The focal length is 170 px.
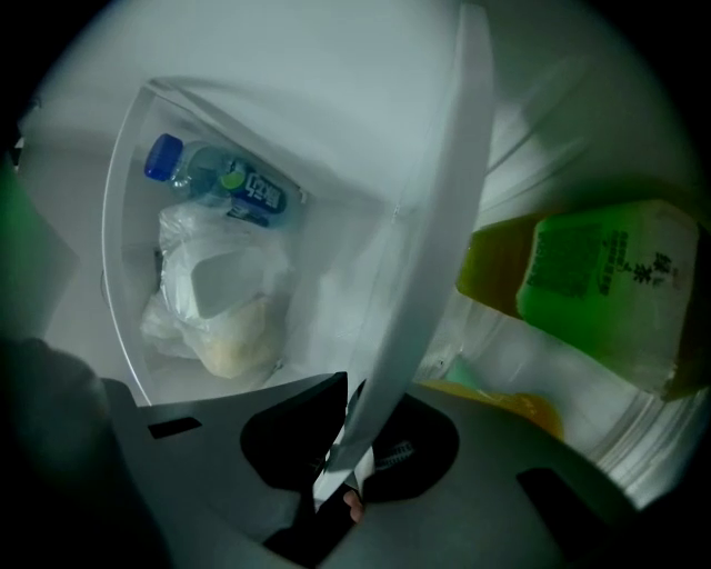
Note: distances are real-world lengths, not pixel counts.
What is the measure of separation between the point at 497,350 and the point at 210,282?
1.309 ft

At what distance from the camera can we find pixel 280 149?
13.4 cm

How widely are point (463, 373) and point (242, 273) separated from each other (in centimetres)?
37.9

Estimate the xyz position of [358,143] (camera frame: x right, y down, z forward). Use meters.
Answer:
(0.002, -0.119, 0.114)

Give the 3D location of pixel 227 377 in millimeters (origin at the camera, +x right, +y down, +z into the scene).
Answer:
(-207, 145, 211)

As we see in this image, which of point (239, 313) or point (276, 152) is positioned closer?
point (276, 152)

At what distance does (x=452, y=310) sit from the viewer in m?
0.29

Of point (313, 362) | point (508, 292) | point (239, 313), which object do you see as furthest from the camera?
point (313, 362)

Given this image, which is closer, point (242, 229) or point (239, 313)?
point (242, 229)

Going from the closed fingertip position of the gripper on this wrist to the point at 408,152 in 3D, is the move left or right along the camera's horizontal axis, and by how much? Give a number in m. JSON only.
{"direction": "right", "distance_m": 0.049}

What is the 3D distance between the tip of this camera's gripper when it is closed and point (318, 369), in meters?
0.30

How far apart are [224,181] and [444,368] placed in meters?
0.46

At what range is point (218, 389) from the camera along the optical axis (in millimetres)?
245

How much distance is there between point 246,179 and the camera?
148 millimetres

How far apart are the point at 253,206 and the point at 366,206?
0.585 ft

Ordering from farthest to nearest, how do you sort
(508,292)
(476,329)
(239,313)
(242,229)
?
(476,329) → (239,313) → (242,229) → (508,292)

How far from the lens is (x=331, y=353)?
1.138 feet

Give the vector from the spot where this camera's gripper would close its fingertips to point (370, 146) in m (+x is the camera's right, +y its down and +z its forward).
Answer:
(0.019, -0.169, 0.008)

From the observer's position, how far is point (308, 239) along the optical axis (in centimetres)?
30.7

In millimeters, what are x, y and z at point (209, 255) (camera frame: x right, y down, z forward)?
(-149, -33, 137)

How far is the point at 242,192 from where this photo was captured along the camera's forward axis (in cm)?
15.3

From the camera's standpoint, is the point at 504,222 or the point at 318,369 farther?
the point at 318,369

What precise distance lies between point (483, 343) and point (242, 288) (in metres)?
0.38

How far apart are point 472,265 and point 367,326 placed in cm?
21.3

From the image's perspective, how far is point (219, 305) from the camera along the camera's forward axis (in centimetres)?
16.4

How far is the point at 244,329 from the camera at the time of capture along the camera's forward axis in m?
0.22

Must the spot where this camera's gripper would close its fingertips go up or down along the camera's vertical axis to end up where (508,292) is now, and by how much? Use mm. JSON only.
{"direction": "up", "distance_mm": 48}
